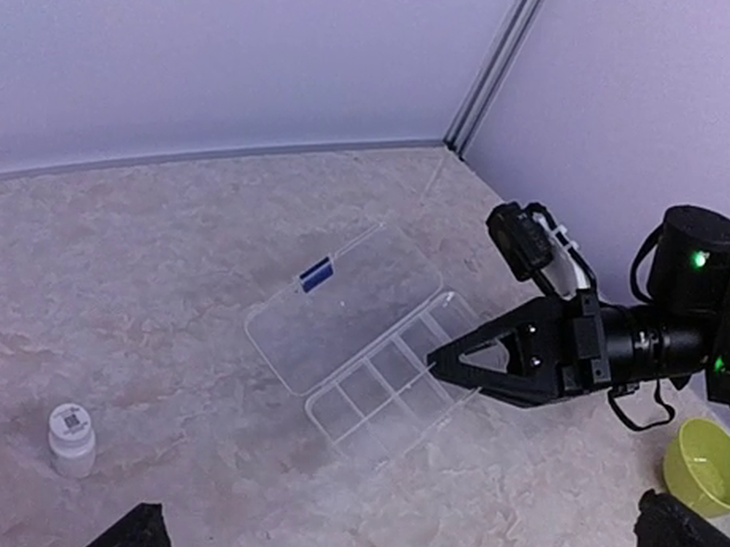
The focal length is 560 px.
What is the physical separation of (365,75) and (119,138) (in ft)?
1.09

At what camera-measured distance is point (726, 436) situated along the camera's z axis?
493 millimetres

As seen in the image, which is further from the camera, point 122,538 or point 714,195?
point 714,195

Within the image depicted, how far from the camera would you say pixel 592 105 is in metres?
0.74

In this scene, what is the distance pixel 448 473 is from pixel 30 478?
30.4 centimetres

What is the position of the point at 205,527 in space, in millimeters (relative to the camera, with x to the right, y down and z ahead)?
(-102, 161, 323)

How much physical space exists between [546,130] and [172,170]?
0.55 meters

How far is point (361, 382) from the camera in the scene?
1.161 feet

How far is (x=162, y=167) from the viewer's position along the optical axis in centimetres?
57.5

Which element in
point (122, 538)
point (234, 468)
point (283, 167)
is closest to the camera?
point (122, 538)

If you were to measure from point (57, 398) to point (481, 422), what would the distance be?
0.34 metres

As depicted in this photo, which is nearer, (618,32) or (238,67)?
(238,67)

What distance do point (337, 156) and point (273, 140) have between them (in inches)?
3.38

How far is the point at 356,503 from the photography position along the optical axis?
0.37 meters

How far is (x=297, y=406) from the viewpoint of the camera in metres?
0.42

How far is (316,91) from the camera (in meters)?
0.70

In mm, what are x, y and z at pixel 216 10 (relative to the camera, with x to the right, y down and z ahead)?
(-159, -275, 532)

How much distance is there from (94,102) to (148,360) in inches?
11.74

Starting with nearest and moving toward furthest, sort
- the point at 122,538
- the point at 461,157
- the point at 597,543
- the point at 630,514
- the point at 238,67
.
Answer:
the point at 122,538 < the point at 597,543 < the point at 630,514 < the point at 238,67 < the point at 461,157

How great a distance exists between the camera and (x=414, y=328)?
36.4 centimetres

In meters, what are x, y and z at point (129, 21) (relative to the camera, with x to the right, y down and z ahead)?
(-0.235, -0.246, 0.482)

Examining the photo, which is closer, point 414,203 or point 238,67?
point 238,67

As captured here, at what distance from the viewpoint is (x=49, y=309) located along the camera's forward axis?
0.39m
